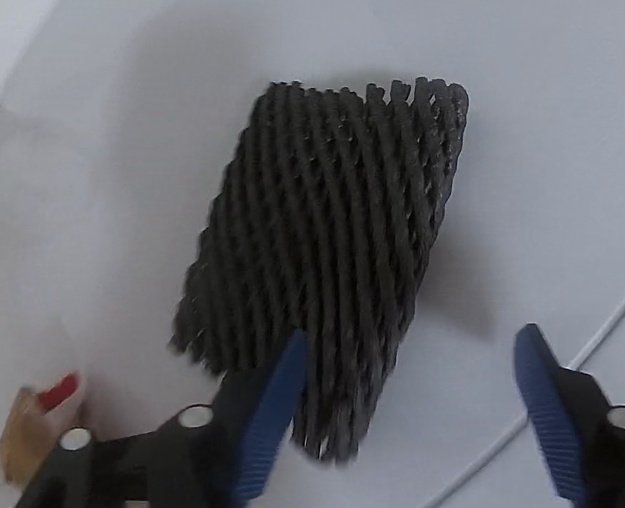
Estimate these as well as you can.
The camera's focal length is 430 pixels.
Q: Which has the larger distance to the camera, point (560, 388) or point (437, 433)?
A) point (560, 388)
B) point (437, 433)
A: B
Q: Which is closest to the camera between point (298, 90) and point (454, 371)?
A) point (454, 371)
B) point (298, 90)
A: A
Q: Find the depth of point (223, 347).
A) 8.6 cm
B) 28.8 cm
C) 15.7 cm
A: C
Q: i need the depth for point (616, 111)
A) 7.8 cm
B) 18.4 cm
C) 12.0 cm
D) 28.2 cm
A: C
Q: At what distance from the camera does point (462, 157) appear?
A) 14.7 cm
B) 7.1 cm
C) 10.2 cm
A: A
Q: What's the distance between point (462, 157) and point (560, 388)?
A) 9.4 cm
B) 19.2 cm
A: A
